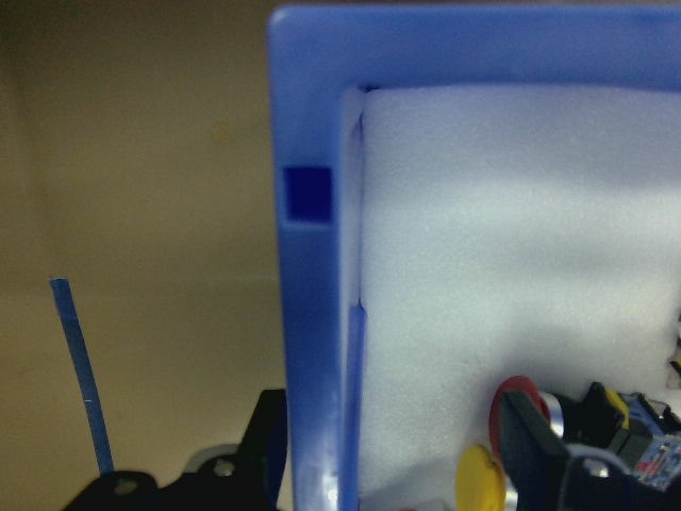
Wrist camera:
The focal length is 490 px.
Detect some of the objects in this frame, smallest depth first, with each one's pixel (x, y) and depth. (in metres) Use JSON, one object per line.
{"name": "blue plastic bin", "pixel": [325, 62], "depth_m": 0.076}
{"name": "black electronic component", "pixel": [633, 447], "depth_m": 0.192}
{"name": "black electronic component", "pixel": [593, 421], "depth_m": 0.200}
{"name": "red round object", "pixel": [522, 383], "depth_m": 0.205}
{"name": "blue tape strip", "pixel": [60, 286], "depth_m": 0.248}

